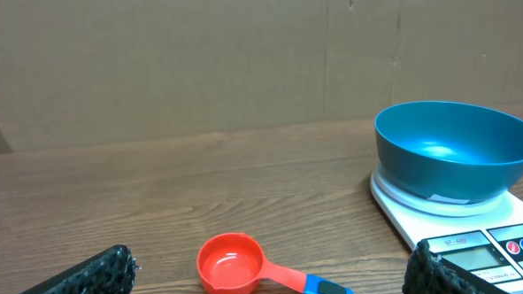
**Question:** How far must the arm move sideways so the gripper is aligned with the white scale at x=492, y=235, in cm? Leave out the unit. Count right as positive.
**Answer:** 22.3

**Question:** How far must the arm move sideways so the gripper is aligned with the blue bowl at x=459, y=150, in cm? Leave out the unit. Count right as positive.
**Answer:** 24.9

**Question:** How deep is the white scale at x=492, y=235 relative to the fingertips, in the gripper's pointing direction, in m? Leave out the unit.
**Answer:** 0.156

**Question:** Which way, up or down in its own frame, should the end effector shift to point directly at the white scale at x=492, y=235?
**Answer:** down

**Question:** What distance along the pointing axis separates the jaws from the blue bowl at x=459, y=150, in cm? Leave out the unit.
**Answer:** 28.0

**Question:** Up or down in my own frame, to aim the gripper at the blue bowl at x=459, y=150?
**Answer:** down

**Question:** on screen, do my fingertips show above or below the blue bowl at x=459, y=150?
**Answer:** below

